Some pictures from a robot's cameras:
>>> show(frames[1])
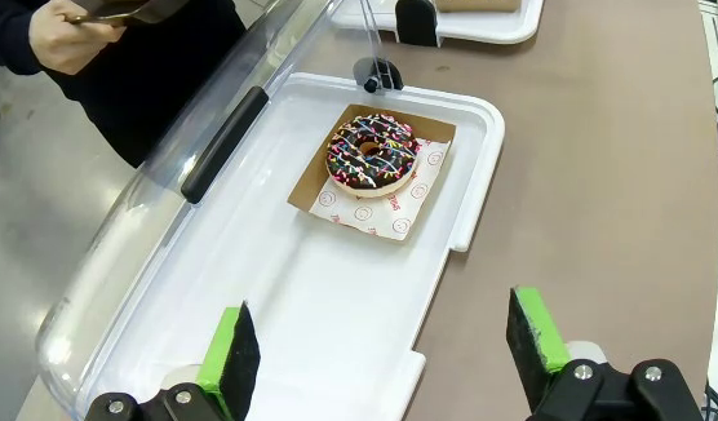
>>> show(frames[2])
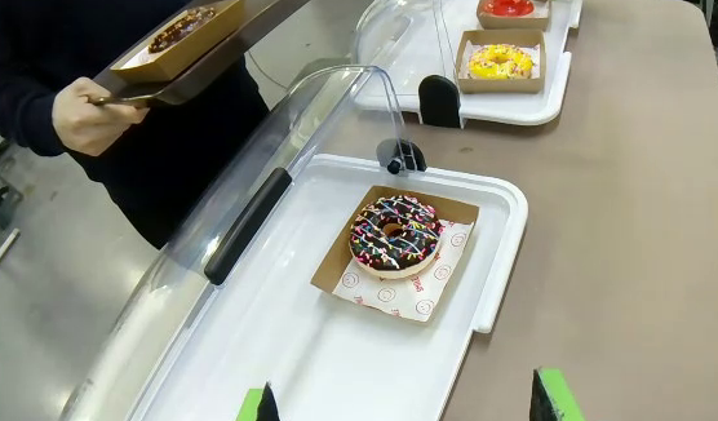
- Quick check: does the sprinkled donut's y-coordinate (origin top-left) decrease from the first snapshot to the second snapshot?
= no
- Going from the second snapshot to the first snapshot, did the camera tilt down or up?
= down
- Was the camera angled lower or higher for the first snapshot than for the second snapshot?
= lower
